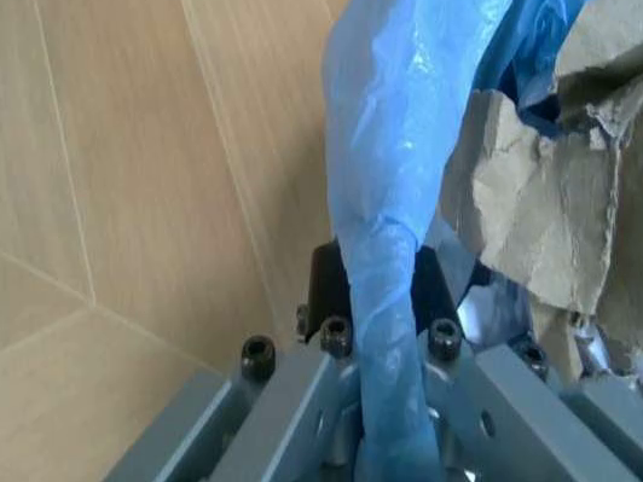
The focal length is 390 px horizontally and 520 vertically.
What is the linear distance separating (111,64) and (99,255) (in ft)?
0.495

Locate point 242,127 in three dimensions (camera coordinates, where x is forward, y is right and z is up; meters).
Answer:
(0.386, -0.077, 0.083)

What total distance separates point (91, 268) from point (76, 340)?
0.046 metres

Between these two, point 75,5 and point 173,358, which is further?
point 75,5

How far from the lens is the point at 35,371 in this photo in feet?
1.066

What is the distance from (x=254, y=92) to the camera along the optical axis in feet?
1.296

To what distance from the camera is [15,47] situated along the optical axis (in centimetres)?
40.0

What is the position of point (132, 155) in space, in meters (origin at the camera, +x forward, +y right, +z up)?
(0.374, -0.177, 0.061)

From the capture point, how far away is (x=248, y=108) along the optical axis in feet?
1.283

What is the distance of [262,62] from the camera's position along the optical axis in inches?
15.86

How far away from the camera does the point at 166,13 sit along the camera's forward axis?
1.361 feet

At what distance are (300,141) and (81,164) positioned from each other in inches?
8.00

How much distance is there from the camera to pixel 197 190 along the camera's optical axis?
1.211 feet

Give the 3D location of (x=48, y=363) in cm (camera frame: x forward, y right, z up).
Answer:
(32.7, -22.2, -7.4)

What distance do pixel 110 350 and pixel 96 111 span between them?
0.175 m

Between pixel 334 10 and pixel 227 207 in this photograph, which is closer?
pixel 227 207

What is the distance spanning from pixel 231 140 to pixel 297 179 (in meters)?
0.072

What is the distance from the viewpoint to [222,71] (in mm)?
399

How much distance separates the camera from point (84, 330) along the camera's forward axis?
13.17 inches

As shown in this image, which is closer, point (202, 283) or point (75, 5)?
point (202, 283)

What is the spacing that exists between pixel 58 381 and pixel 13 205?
0.426 ft
